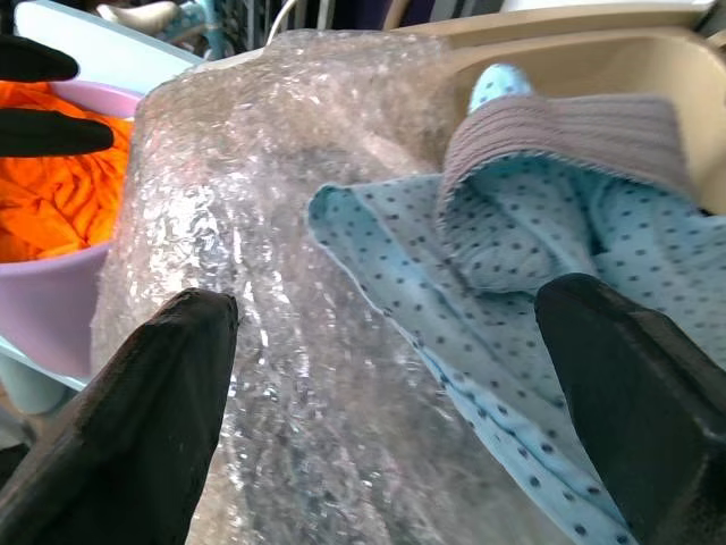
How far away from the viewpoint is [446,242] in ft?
0.46

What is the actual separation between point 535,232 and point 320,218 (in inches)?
2.60

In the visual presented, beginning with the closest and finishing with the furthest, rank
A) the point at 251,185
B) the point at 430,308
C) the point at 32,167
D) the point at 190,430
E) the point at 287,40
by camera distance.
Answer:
the point at 190,430
the point at 430,308
the point at 251,185
the point at 287,40
the point at 32,167

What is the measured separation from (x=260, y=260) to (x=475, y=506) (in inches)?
3.48

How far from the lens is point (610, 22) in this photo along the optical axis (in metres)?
0.28

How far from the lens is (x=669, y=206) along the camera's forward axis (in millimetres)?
153

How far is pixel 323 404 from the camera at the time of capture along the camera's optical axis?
0.12 m

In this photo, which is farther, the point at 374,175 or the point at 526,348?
the point at 374,175

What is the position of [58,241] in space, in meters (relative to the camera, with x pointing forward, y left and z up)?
(0.521, 0.347, 0.030)

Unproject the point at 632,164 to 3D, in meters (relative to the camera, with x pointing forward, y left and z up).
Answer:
(0.150, -0.087, 0.034)

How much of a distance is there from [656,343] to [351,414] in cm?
7.1

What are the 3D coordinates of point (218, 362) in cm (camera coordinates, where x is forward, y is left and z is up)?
(8.8, 2.8, -1.8)

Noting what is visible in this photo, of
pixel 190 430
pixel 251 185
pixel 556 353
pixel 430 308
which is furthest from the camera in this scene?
pixel 251 185

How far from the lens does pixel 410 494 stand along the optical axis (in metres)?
0.11

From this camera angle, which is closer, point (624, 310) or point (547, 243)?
point (624, 310)

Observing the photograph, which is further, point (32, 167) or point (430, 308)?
point (32, 167)

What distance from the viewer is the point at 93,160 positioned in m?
0.58

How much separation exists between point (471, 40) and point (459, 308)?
18.8 centimetres

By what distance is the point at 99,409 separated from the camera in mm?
58

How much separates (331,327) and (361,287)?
1.4 cm

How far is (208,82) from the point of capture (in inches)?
8.20

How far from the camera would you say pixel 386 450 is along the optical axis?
0.363 ft
